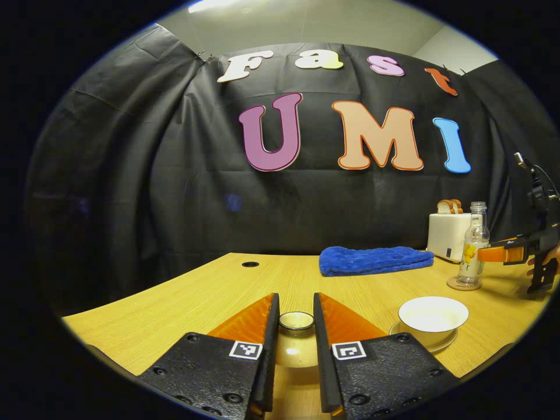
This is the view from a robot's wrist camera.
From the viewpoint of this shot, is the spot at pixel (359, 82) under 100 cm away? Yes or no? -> yes
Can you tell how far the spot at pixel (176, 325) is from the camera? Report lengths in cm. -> 19.9 cm
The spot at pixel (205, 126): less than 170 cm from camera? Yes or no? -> yes
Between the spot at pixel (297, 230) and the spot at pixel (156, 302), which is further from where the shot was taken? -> the spot at pixel (297, 230)
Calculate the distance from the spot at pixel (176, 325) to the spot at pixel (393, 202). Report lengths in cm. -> 73.6 cm
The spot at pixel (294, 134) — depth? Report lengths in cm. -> 57.6 cm
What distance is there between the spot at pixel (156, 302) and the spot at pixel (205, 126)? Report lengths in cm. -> 73.1 cm
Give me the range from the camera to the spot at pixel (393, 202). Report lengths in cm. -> 59.4 cm
